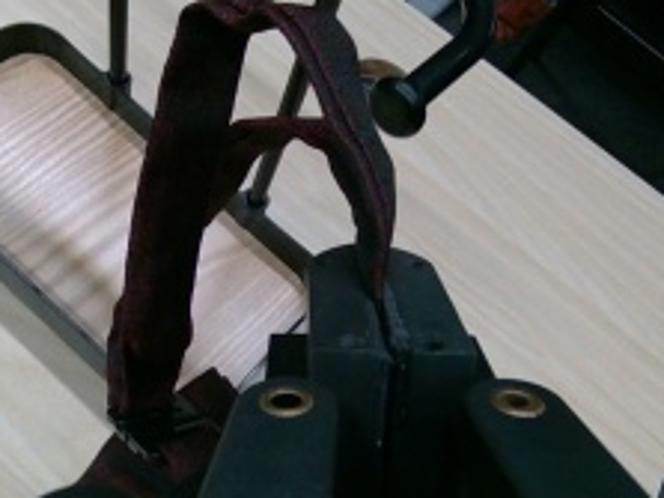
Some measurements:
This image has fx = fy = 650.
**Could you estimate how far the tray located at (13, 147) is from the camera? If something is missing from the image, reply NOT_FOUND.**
0.298 metres

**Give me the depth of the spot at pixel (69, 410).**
0.261 metres

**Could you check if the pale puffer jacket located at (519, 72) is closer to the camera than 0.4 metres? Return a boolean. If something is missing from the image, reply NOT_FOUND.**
NOT_FOUND

